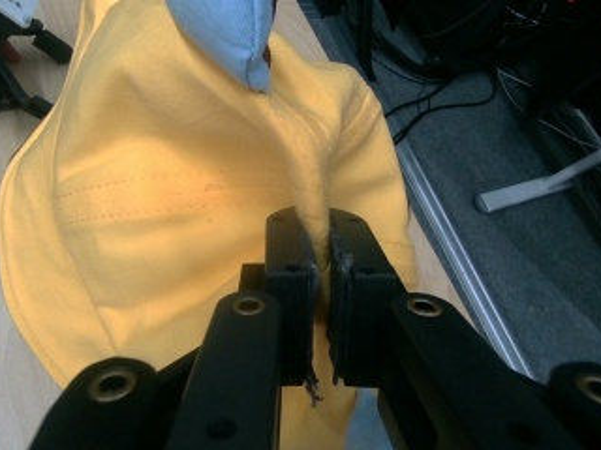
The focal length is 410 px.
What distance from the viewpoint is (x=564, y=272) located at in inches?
61.06

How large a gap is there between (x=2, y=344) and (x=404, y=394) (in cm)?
39.2

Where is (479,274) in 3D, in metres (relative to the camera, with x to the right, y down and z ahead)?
(0.596, 0.167, 1.407)

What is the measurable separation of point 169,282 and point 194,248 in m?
0.016

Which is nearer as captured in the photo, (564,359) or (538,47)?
(564,359)

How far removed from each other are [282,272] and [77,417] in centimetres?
4.1

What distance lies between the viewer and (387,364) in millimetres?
80

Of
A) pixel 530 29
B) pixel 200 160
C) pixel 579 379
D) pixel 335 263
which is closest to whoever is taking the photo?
pixel 579 379

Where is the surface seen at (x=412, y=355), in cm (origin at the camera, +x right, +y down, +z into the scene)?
(1.7, 2.0, 6.4)

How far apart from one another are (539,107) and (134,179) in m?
1.795

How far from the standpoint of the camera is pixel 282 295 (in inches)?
3.12

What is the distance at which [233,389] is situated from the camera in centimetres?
5.3

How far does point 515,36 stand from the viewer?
1.793 m

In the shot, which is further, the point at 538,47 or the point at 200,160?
the point at 538,47

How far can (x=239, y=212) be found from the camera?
0.138 m

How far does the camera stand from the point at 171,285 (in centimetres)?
14.2

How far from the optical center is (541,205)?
1.656m

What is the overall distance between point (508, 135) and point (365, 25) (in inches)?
30.11

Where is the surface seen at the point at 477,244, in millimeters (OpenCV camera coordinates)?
(610, 69, 1455)

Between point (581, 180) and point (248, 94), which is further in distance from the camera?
point (581, 180)

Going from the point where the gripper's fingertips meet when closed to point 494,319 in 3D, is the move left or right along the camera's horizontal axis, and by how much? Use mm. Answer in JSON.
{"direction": "right", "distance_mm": 621}

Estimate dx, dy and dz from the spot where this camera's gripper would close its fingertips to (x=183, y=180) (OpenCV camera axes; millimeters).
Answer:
(-41, -21, 23)

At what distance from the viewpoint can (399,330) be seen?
0.228 feet

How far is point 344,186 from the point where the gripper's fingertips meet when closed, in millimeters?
52

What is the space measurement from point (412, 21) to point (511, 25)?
17.33 inches

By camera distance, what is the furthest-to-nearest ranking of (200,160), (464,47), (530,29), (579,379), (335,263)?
(530,29) > (464,47) > (200,160) > (335,263) > (579,379)

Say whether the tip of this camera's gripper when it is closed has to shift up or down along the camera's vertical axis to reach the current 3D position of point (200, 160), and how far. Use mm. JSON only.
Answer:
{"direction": "up", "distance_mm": 28}
